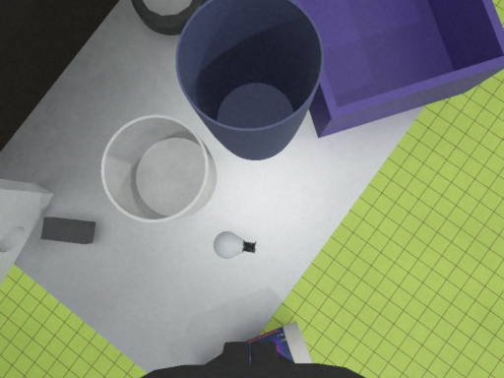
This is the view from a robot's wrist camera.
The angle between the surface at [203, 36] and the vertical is 0 deg.
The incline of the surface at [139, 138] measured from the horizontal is 88 deg.
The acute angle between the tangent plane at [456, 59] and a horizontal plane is 89 deg.
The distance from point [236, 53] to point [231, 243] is 18.9 cm.
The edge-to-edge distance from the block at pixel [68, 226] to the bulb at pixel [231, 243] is 14.0 cm.
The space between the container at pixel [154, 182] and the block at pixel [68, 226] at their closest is 5.8 cm.
